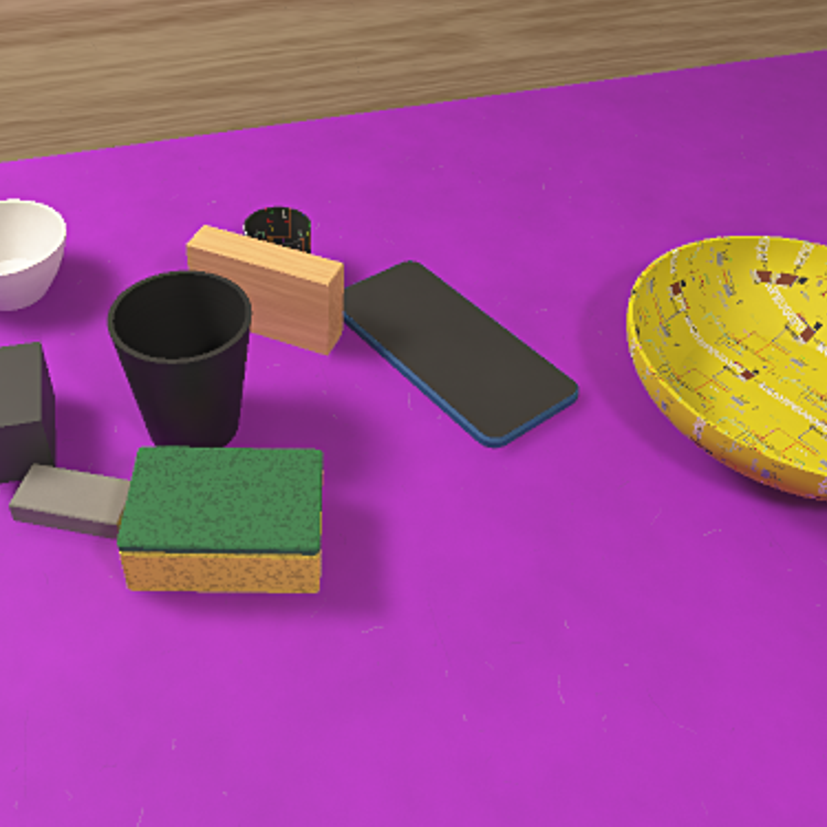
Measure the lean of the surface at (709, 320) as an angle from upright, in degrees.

54°.

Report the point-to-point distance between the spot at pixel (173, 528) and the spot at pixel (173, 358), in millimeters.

126 mm.

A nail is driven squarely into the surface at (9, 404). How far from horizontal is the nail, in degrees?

90°.

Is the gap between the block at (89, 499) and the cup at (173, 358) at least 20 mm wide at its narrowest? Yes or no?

Yes.

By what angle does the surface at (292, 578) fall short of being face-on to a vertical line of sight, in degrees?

90°.

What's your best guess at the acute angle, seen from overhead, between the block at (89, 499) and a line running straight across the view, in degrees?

8°.

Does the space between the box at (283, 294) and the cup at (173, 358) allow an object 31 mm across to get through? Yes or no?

Yes.

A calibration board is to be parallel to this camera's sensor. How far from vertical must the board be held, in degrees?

46°.

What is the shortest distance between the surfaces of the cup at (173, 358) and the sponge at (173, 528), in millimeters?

19 mm.

